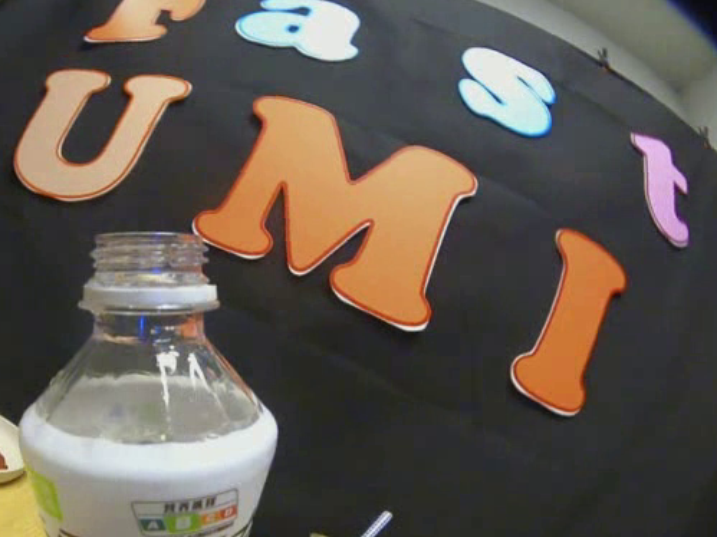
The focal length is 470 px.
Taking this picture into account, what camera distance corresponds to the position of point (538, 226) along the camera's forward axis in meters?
0.680

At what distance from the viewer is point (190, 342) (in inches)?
3.57

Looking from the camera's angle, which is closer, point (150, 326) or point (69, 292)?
point (150, 326)

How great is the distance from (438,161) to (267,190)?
256 millimetres

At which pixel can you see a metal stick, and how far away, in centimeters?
[371, 533], 40.2 centimeters

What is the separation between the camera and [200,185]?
2.015ft

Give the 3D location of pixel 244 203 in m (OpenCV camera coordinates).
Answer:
(-0.144, -0.100, 0.611)

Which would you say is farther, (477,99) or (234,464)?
(477,99)

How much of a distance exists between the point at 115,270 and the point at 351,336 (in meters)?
0.509

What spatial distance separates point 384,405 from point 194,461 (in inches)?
20.61

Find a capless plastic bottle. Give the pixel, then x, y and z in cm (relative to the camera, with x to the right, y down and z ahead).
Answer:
(147,517), at (-3.5, 5.1, 6.7)

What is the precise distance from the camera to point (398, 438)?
56.2 cm

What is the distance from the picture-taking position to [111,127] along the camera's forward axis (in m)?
0.639

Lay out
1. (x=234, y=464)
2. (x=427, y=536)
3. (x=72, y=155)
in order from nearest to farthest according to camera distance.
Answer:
(x=234, y=464), (x=427, y=536), (x=72, y=155)

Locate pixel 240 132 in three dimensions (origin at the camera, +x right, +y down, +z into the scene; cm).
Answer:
(-15.0, -22.7, 64.7)

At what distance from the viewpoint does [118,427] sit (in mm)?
70

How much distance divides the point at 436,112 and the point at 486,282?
0.306 meters

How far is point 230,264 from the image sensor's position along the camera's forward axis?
58.7 cm

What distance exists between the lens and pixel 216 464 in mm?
74
